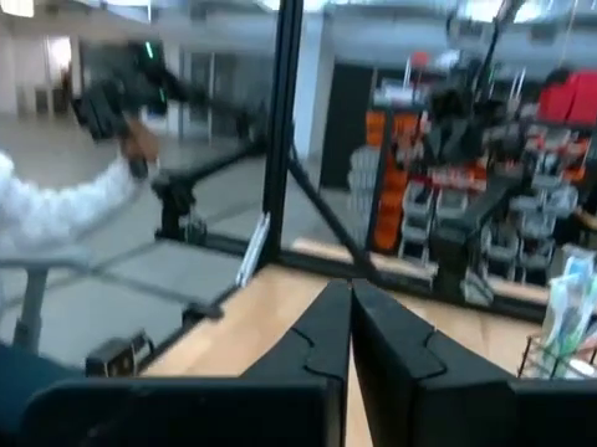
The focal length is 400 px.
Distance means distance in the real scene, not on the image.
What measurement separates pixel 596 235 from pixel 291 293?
2114 mm

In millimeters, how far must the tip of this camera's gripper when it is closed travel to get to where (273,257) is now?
737

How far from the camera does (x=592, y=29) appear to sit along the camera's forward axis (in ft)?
12.847

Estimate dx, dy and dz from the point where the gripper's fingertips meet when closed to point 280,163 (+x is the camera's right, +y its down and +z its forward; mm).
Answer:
(-48, -135, 670)

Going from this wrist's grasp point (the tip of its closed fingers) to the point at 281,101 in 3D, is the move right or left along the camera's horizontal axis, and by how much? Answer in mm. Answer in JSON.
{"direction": "left", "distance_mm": 44}

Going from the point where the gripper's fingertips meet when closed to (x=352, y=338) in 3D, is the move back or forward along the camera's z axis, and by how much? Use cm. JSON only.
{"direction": "back", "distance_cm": 1.9}

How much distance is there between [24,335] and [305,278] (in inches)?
23.01

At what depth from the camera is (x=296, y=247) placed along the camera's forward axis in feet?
3.048

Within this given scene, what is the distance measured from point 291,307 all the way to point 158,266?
228.5 centimetres

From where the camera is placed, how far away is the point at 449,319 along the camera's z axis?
69.0 centimetres

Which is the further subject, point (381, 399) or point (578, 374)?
point (578, 374)

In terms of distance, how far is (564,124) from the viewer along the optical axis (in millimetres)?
1986

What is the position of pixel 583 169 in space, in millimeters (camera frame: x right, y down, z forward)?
(1464, -278, 2010)

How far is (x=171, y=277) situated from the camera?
2608mm

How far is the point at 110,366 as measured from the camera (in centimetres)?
43.6

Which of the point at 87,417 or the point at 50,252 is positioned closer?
the point at 87,417

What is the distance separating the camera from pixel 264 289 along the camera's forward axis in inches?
28.91

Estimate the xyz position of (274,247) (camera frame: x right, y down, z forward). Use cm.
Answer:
(-4.9, 5.0, 83.4)

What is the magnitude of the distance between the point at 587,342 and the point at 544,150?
191.3 centimetres

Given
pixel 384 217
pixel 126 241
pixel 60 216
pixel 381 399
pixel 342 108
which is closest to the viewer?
pixel 381 399

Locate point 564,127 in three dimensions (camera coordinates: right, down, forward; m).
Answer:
(1.346, -0.488, 1.991)

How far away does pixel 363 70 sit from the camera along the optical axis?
13.754ft

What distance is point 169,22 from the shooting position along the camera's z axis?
4.519 meters

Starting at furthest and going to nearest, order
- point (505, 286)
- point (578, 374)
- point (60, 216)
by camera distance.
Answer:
1. point (505, 286)
2. point (60, 216)
3. point (578, 374)

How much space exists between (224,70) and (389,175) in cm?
277.9

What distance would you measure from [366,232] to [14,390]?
2.467 meters
